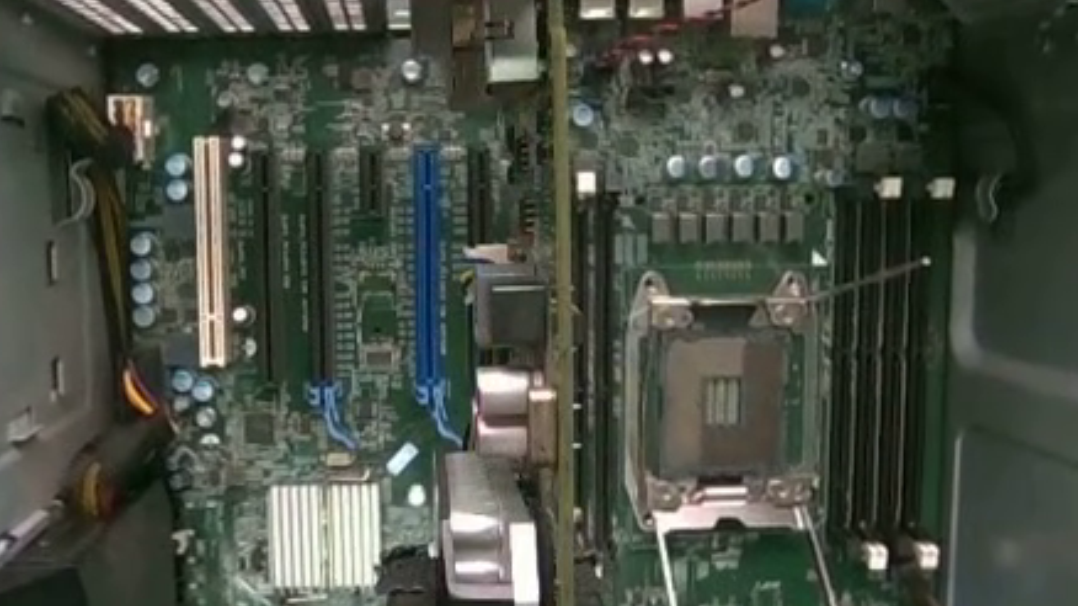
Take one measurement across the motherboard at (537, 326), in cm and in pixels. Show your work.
Real size: about 31.6 cm
Edges: (136, 326), (941, 326)
Size in pixels = 941 - 136 = 805 px
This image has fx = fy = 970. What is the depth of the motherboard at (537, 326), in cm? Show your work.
Depth = focal length * real size / size in pixels = 970 * 31.6 / 805 = 38.1 cm
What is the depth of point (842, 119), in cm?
37.7
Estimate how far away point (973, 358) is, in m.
0.374
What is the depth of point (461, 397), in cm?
37.9
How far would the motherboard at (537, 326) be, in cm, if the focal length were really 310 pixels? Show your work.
Depth = focal length * real size / size in pixels = 310 * 31.6 / 805 = 12.2 cm
